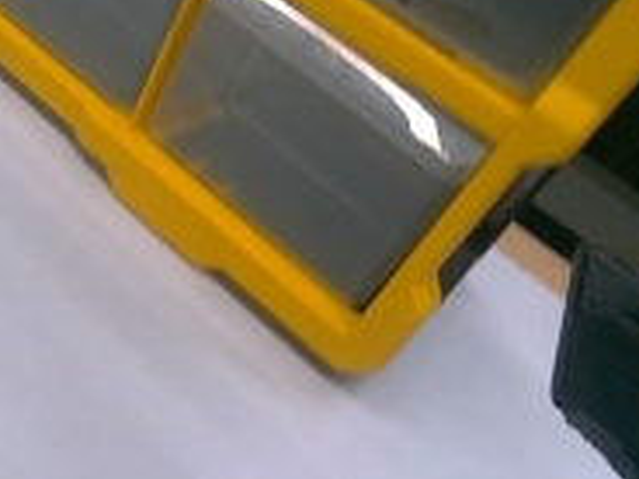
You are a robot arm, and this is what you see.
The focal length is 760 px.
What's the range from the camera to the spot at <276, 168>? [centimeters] 28.1
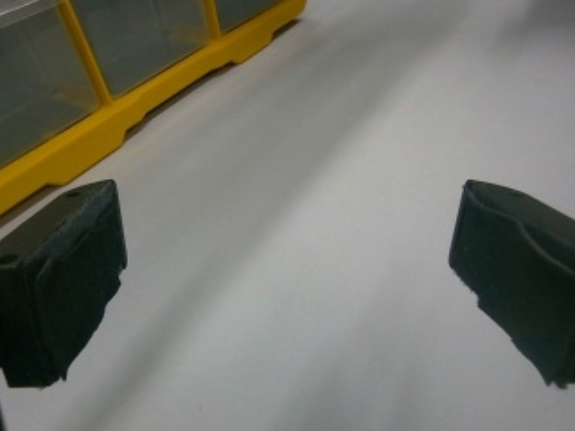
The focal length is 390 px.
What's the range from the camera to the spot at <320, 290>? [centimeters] 17.0
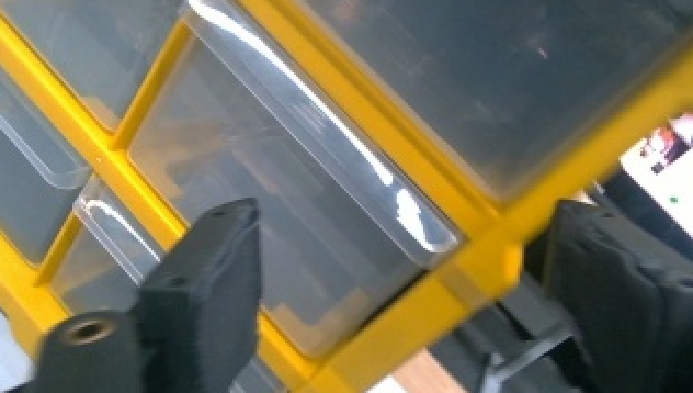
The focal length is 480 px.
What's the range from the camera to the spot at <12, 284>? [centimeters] 23.1
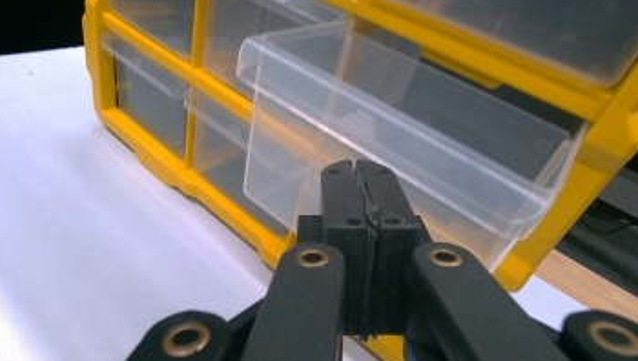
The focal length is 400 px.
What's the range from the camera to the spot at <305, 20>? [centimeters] 21.1
